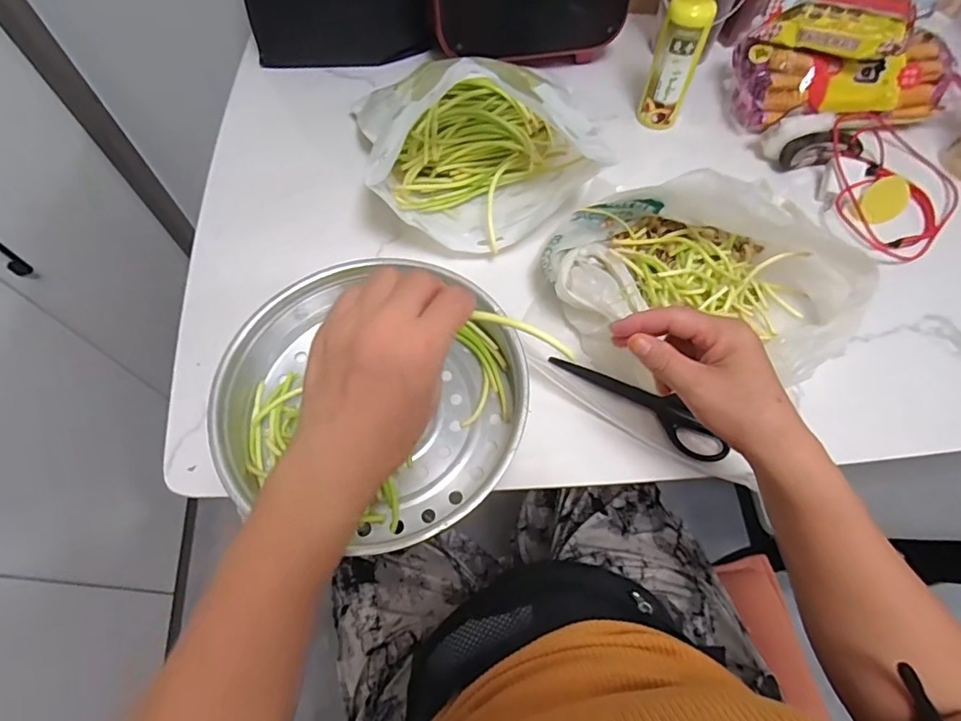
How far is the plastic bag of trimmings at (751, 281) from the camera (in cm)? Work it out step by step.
Edges: (545, 277), (877, 272)
Actual span ≈ 31.8 cm
Span in the image = √((877 - 545)² + (277 - 272)²) = 332 px
Focal length ≈ 490 px
Depth = focal length × actual span / span in the image = 490 × 31.8 / 332 = 46.9 cm
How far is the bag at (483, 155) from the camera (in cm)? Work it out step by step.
Edges: (409, 74), (541, 225)
Actual span ≈ 21.9 cm
Span in the image = √((541 - 409)² + (225 - 74)²) = 201 px
Depth = focal length × actual span / span in the image = 490 × 21.9 / 201 = 53.4 cm
